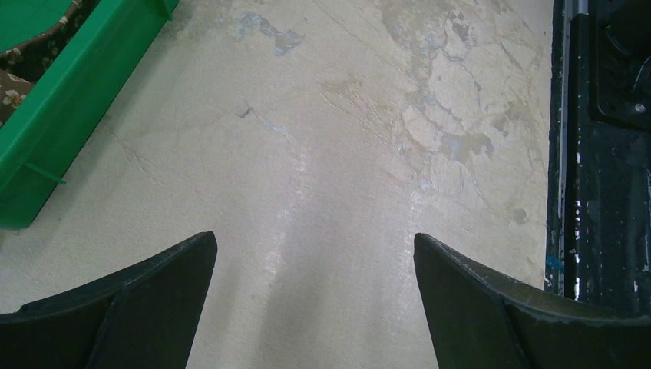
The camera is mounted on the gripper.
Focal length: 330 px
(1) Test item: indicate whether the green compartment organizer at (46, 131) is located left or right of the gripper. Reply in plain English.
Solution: Aligning the TCP with the green compartment organizer at (46, 131) requires a shift to the left.
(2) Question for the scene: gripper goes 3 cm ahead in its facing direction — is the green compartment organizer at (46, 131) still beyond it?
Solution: Yes
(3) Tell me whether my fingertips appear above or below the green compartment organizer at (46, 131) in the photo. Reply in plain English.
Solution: In the photo, the fingertips are below the green compartment organizer at (46, 131).
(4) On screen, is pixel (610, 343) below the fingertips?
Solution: Yes.
